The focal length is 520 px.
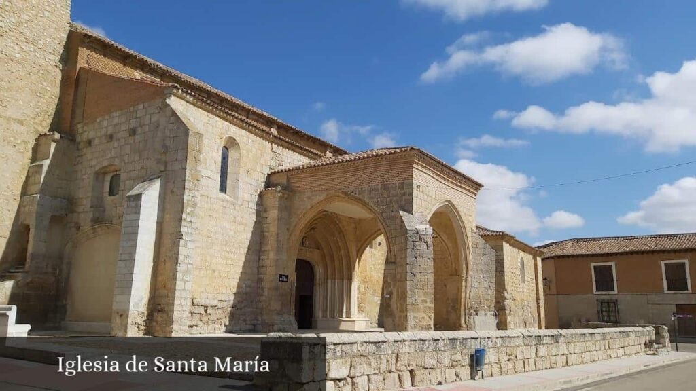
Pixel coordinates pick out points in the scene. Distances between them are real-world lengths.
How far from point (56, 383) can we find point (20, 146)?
1069 centimetres

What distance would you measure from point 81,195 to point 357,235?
30.6 feet

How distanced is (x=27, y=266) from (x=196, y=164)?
555 centimetres

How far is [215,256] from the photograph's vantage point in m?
14.2

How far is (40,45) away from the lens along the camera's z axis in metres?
15.4

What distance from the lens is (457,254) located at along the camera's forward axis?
1697 centimetres

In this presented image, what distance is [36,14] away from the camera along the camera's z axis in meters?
15.4

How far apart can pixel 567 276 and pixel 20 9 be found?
31807 mm

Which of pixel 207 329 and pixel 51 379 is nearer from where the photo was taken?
pixel 51 379

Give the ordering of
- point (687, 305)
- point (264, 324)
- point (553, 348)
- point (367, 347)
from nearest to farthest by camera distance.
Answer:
point (367, 347), point (553, 348), point (264, 324), point (687, 305)

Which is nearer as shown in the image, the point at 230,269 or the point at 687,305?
the point at 230,269

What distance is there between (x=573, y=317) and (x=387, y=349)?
2968 cm

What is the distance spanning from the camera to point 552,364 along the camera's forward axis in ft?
34.4

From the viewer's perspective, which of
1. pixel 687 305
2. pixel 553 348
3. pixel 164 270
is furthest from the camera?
pixel 687 305

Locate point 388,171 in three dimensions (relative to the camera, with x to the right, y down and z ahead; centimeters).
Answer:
(113, -67, 1438)

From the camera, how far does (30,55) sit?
15.1 m

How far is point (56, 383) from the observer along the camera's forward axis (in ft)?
21.4

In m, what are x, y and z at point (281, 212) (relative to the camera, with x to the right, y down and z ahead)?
(-2.05, 0.51, 15.93)

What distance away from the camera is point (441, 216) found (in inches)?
663

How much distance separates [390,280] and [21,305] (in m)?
9.75

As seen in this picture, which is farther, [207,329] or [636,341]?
[636,341]

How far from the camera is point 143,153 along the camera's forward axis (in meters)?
14.1

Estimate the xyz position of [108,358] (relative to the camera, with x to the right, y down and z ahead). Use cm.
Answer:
(-366, 249, 789)
